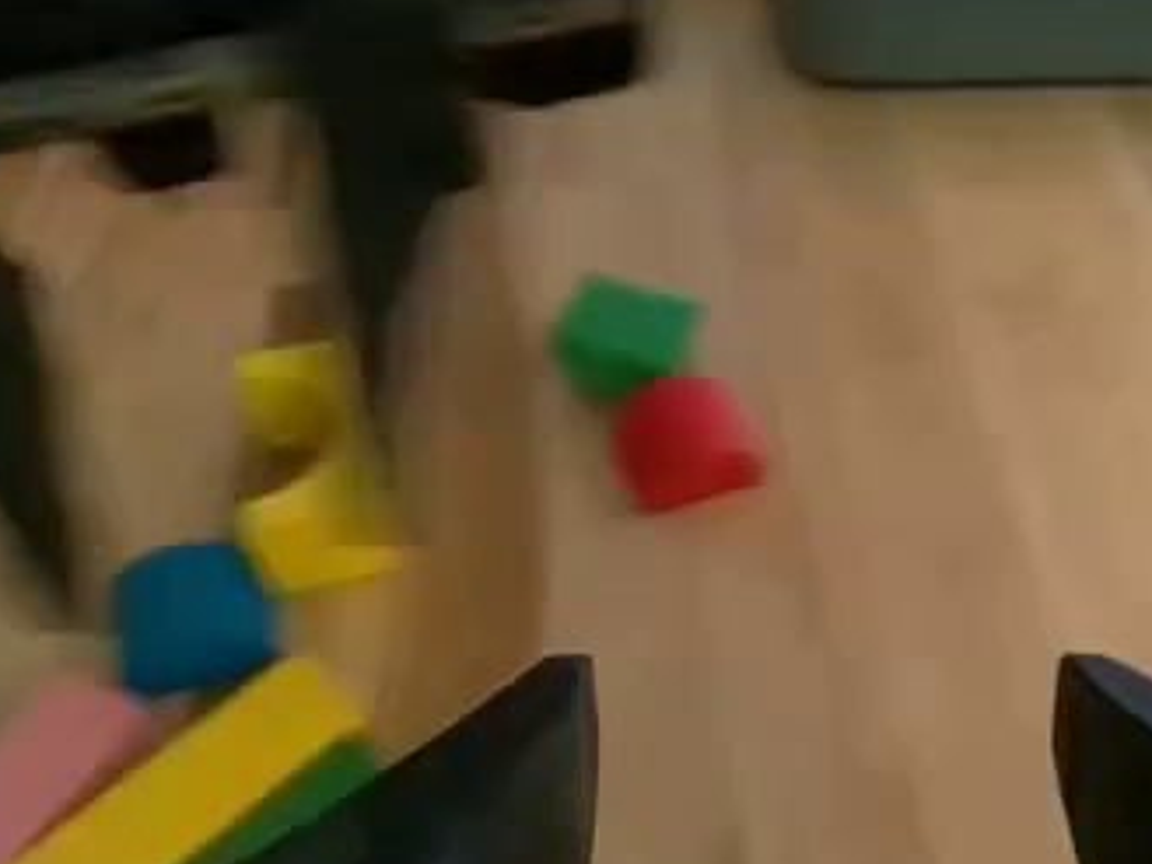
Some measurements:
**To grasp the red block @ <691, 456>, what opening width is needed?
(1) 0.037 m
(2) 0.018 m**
1

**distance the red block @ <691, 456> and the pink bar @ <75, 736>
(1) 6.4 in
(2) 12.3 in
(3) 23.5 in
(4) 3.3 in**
1

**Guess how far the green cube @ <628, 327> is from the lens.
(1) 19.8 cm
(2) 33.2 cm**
2

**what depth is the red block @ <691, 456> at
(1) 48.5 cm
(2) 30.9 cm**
2

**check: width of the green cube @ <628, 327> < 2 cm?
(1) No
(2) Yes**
1

